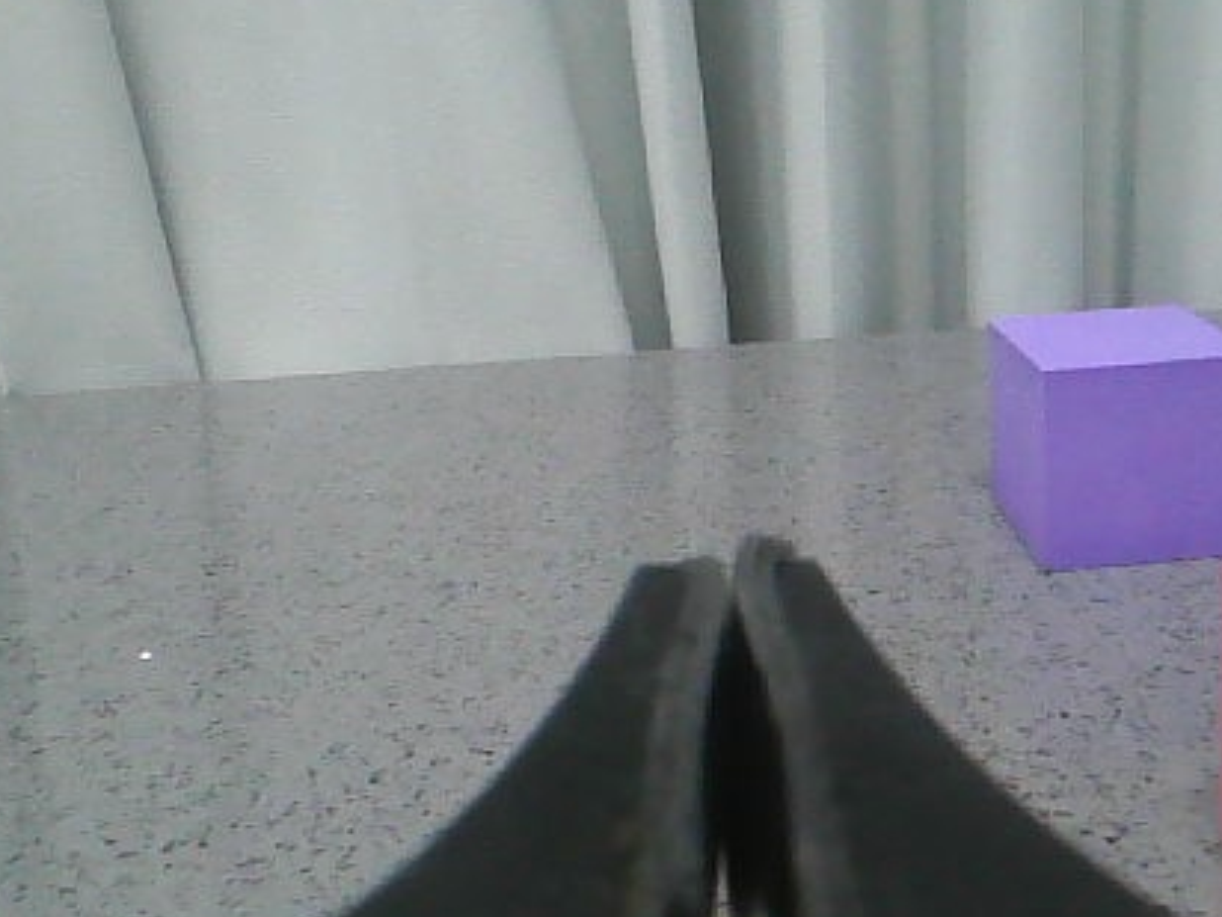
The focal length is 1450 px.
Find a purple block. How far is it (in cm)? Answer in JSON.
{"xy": [1125, 461], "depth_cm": 40.7}
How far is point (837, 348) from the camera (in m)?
0.659
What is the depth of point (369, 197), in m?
0.658
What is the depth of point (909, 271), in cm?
70.2
